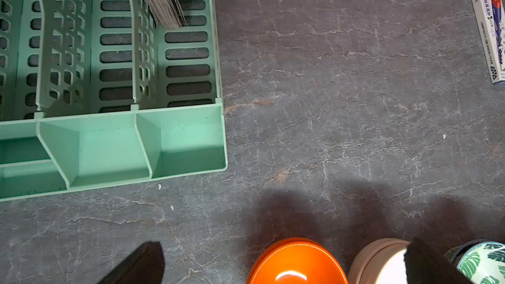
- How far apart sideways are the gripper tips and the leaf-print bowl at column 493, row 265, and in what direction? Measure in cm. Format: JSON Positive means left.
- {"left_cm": -27.9}
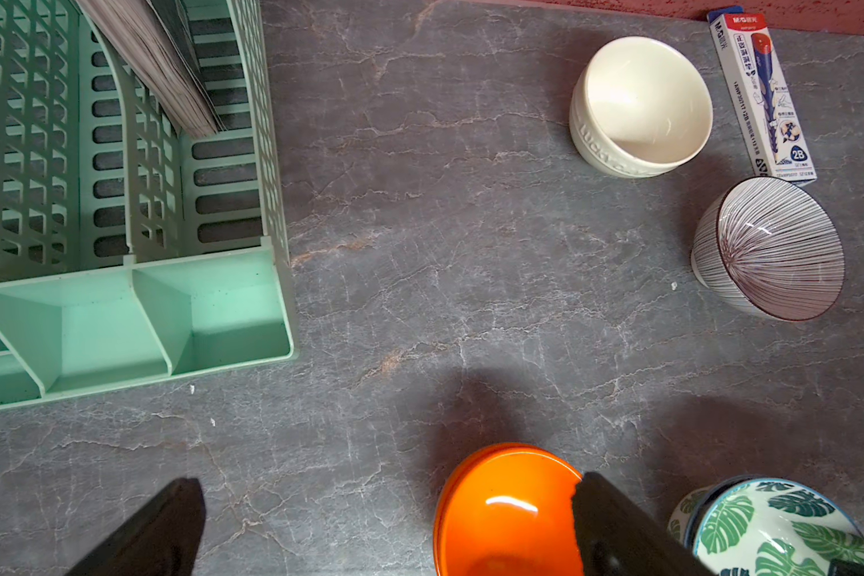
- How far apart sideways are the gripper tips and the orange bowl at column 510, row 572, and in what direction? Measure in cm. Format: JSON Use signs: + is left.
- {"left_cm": -8.8}
